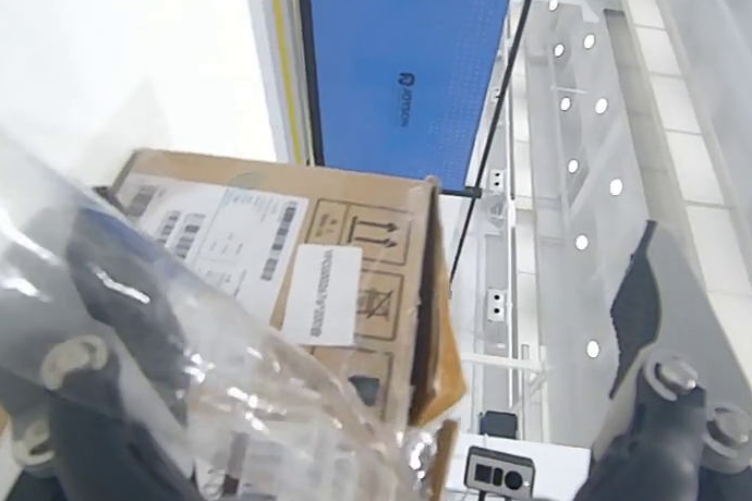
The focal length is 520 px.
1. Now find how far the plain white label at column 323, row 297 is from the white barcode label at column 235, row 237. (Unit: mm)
It comes to 54 mm.
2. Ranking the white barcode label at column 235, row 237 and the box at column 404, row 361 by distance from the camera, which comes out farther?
My answer is the white barcode label.
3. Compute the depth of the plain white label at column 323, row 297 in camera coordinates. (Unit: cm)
About 22.6 cm from the camera.
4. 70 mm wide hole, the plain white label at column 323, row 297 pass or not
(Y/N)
Y
